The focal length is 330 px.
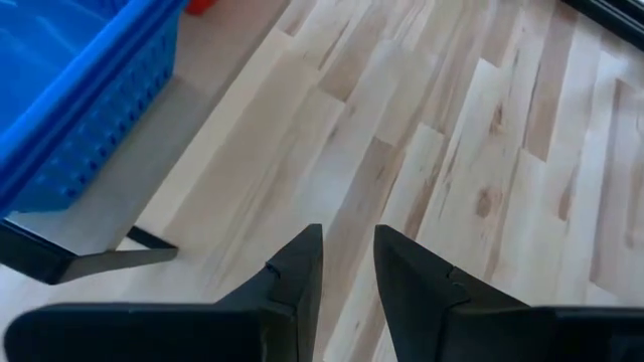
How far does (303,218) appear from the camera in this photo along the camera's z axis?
0.33 meters

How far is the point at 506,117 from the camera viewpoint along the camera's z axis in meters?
0.43

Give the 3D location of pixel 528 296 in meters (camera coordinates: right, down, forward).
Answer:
(0.230, 0.126, 0.364)

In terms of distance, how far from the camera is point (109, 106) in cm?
12.5

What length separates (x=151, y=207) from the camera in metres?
0.29

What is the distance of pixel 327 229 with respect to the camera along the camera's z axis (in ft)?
1.08

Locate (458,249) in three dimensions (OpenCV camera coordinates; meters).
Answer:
(0.148, 0.073, 0.358)

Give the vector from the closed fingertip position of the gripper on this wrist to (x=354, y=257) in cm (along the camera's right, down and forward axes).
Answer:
(2.0, 5.5, 21.8)

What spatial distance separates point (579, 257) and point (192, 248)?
444 mm

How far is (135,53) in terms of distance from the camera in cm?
11.7

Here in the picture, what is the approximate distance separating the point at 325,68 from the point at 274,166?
0.14 metres

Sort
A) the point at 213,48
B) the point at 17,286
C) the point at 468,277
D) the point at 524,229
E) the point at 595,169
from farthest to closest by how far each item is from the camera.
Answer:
the point at 595,169
the point at 524,229
the point at 17,286
the point at 213,48
the point at 468,277

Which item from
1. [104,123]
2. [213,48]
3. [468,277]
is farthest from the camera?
[213,48]

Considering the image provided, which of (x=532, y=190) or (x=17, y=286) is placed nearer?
(x=17, y=286)

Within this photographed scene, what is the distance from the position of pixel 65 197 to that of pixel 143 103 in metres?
0.06

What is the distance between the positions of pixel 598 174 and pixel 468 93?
21.6 cm

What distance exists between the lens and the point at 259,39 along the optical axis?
0.667 feet

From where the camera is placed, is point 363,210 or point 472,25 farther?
point 472,25

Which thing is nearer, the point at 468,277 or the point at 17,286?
the point at 468,277

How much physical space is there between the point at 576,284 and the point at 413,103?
0.952ft

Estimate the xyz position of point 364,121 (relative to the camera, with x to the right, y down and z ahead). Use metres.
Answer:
(0.046, -0.072, 0.375)

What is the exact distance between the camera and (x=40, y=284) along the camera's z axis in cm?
25.8

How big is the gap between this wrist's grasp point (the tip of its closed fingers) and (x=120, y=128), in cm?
11.9

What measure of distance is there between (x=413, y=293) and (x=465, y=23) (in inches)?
19.62

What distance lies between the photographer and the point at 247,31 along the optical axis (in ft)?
0.65

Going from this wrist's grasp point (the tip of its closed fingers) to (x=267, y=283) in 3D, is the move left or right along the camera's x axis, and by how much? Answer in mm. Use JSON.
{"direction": "left", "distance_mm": 22}

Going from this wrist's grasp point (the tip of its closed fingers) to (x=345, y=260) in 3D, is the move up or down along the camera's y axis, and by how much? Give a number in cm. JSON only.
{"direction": "down", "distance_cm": 5.8}
